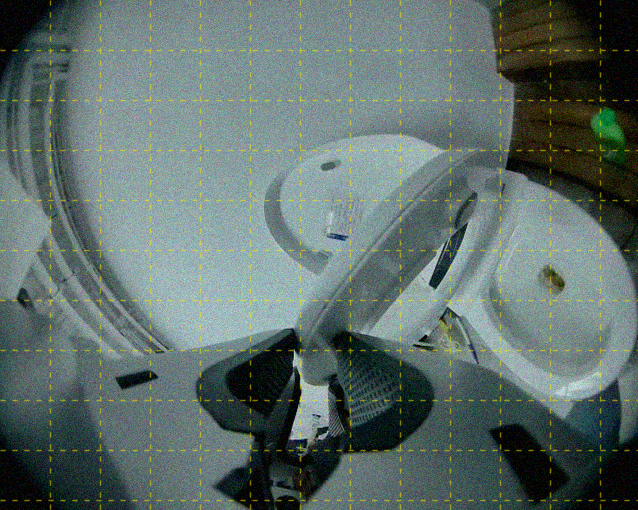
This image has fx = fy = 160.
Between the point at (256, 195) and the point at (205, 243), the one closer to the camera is the point at (256, 195).
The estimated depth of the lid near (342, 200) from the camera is 44.4 cm.
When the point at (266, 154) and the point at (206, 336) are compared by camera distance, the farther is the point at (206, 336).
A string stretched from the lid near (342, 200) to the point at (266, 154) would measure 26.1 cm.
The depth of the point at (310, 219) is 49.7 cm.
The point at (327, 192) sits 44.3 cm from the camera.
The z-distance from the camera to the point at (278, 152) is 40.9 cm.
